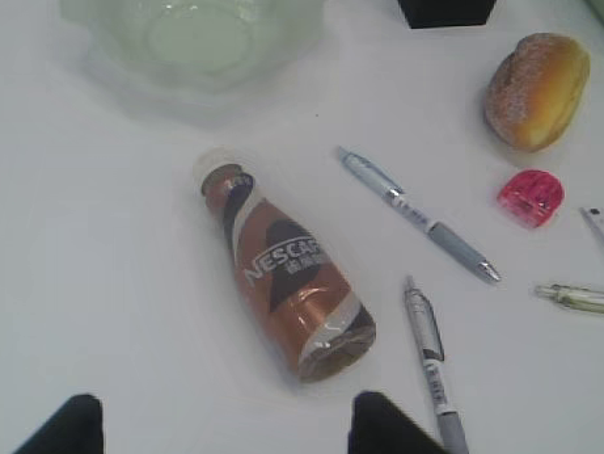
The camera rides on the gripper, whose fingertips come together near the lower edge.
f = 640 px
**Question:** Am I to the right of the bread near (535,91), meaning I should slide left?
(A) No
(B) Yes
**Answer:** A

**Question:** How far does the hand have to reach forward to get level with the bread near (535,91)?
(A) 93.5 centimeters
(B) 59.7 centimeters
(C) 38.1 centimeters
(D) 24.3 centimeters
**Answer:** C

